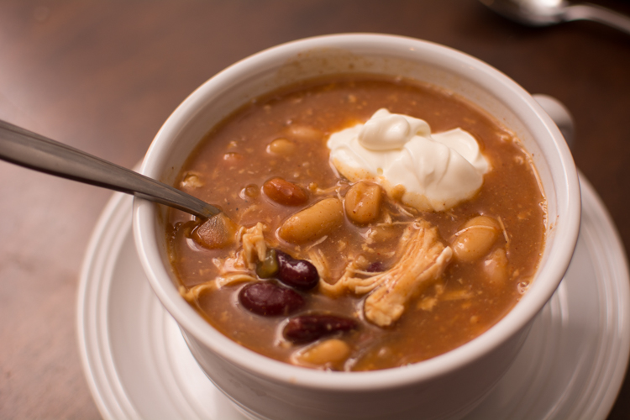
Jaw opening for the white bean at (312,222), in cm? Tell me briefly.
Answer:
0.9 cm, roughly.
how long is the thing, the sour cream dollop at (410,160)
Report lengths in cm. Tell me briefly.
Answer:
Roughly 4.4 cm at its longest.
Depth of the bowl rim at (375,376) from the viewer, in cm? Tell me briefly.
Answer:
About 16.2 cm.
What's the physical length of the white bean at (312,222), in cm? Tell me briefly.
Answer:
It measures roughly 1.8 cm.
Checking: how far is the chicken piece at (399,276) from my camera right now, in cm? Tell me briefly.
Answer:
Roughly 19.1 cm from the viewpoint.
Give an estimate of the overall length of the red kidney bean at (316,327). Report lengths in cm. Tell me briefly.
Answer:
1.8 cm end to end.
